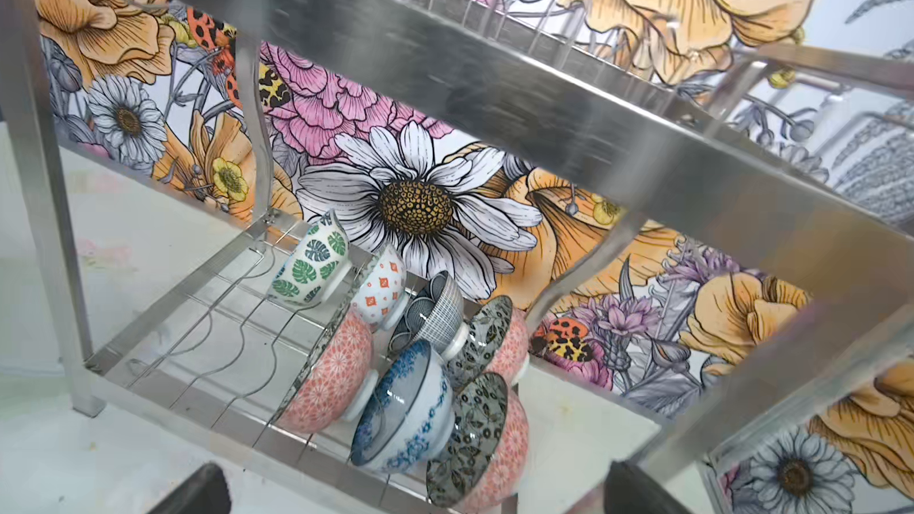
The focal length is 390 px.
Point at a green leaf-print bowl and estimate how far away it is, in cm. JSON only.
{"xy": [309, 276], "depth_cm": 40.3}
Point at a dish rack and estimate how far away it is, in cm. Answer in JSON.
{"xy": [528, 91], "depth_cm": 13.5}
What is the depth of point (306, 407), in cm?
29.8
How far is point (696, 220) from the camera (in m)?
0.144
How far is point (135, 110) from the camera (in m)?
0.571
